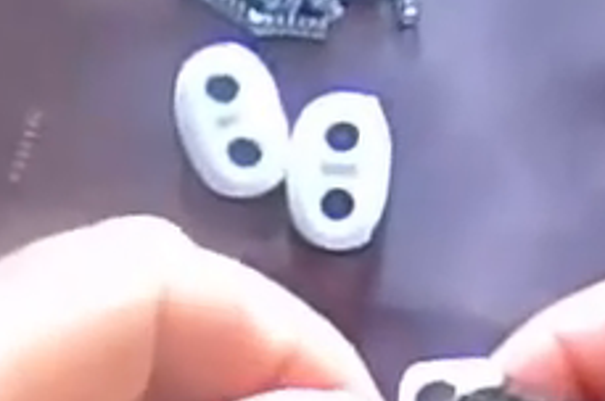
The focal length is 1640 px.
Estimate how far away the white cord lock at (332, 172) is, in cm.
24.5
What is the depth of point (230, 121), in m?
0.243
